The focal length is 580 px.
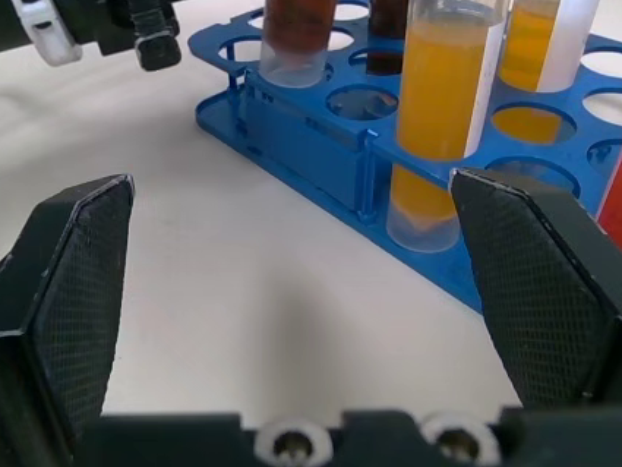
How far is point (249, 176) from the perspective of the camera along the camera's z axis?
10.00 inches

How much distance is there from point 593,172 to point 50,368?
174 millimetres

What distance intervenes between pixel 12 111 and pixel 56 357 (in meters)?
0.277

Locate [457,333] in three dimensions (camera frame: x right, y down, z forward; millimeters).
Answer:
(46, 31, 194)

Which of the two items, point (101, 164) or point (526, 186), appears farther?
point (101, 164)

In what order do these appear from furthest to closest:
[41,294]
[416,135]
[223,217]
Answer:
[223,217]
[416,135]
[41,294]

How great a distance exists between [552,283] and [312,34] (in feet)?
0.553

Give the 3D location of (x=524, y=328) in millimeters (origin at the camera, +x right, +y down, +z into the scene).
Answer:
(29, 13, 84)

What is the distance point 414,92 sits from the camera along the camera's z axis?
180mm

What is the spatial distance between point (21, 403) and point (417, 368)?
0.453 ft

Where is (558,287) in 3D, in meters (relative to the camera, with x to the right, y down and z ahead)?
(0.030, 0.006, 0.075)

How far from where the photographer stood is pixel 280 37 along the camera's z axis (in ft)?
0.725

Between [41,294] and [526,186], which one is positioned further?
[526,186]

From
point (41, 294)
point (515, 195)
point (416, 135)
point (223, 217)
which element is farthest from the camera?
point (223, 217)

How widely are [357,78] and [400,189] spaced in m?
0.055

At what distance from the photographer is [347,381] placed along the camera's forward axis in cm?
17.8

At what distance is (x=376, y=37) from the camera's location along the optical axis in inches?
10.13

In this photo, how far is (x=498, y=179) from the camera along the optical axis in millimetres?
93

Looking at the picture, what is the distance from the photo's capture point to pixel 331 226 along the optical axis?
0.757 ft

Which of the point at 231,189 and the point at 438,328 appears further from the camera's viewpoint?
the point at 231,189

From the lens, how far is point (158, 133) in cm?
27.7

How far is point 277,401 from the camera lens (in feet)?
0.564

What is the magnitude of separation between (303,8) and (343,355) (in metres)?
0.124
